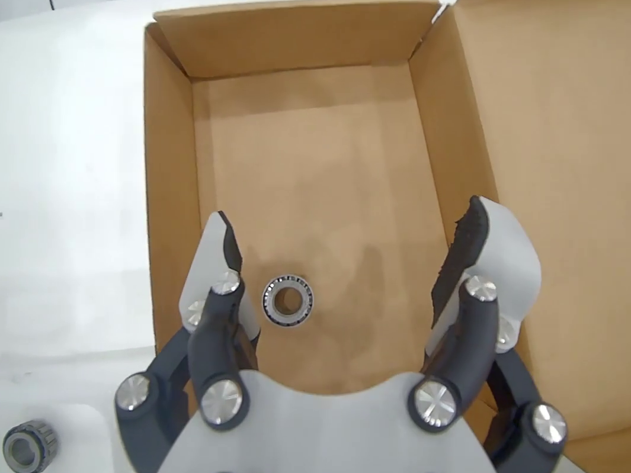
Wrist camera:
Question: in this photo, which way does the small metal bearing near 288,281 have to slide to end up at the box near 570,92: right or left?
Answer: Right.

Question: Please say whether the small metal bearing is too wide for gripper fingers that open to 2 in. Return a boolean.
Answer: False

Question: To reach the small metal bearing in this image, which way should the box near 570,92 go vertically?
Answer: Down.

